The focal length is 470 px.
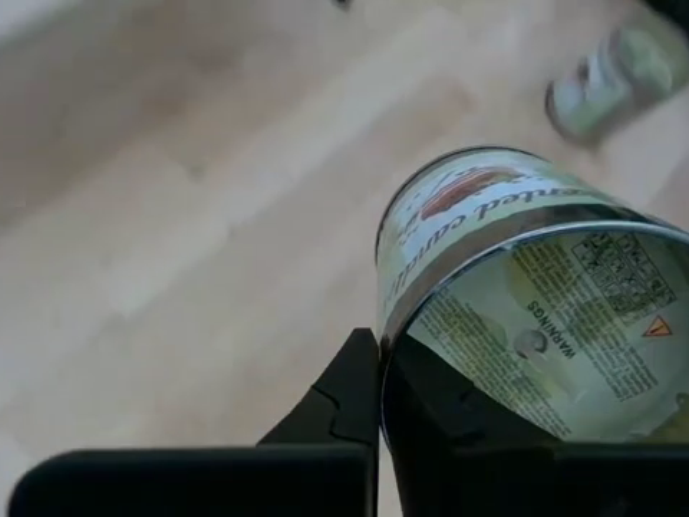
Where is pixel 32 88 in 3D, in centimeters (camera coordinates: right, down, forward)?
(-22.1, -12.0, 31.9)

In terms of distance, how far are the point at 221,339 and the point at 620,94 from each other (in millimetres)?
378

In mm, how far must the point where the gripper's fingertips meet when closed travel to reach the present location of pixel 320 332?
230

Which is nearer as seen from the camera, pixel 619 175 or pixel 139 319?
pixel 139 319

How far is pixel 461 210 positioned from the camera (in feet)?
0.364

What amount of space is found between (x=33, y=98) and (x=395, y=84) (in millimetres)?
283

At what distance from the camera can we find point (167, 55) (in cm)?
35.6

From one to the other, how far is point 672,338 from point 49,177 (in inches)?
13.76

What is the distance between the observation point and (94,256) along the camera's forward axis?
0.304 meters

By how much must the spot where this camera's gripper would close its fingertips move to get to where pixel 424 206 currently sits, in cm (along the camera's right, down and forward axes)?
(1.5, -3.4, 1.6)

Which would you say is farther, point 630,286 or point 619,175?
point 619,175

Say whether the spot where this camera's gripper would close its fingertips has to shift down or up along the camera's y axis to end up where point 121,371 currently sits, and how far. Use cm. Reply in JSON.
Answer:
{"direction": "down", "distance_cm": 5.2}

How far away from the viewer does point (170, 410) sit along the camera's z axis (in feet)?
0.966

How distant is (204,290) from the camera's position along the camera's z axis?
319 mm

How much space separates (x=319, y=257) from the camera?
0.350 m

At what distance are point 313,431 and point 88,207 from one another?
1.011 ft

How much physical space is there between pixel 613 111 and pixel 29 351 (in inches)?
19.14

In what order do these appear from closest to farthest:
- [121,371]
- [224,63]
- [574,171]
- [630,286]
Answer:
1. [630,286]
2. [121,371]
3. [224,63]
4. [574,171]

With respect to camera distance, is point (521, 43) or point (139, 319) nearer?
point (139, 319)

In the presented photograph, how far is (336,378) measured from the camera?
78mm

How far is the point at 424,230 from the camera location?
0.375 ft

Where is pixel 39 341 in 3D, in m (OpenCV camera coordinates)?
(-0.192, 0.052, 0.282)

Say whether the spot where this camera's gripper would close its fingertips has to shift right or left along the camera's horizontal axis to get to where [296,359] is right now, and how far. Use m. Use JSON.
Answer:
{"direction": "left", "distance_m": 0.040}

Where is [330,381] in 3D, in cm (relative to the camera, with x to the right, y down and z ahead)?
(-0.2, 2.0, 7.7)

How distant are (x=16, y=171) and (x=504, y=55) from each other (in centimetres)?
43.3

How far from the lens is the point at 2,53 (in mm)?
319

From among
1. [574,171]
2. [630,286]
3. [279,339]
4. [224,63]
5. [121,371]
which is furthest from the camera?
[574,171]
